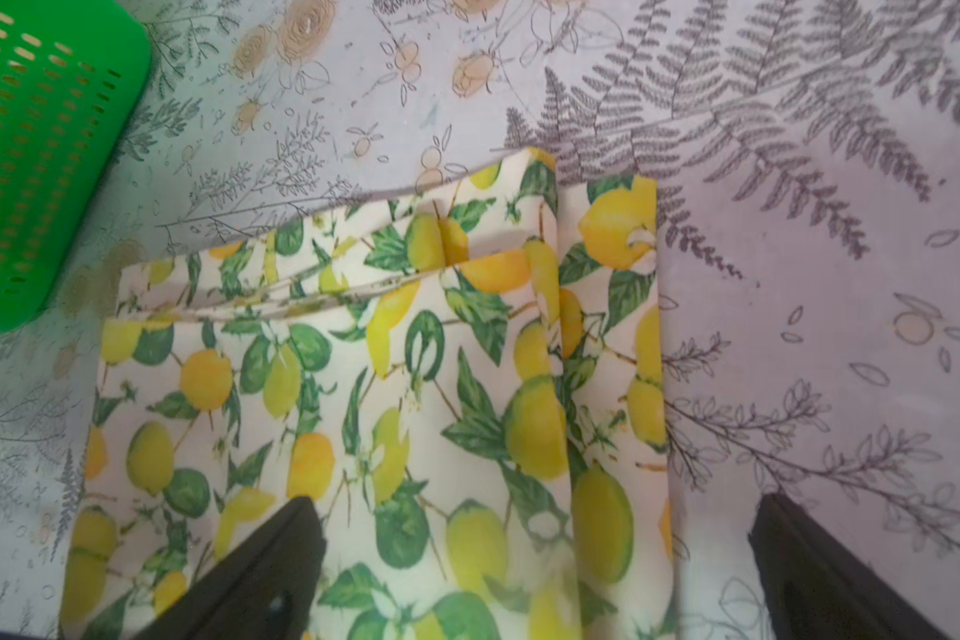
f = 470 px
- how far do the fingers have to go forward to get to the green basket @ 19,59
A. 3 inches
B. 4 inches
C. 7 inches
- C.
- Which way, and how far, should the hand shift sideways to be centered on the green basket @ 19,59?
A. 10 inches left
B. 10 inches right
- A.
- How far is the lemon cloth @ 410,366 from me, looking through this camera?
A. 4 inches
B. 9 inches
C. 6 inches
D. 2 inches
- C.
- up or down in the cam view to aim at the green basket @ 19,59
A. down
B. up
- B.
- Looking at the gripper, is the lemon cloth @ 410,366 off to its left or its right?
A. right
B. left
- B.
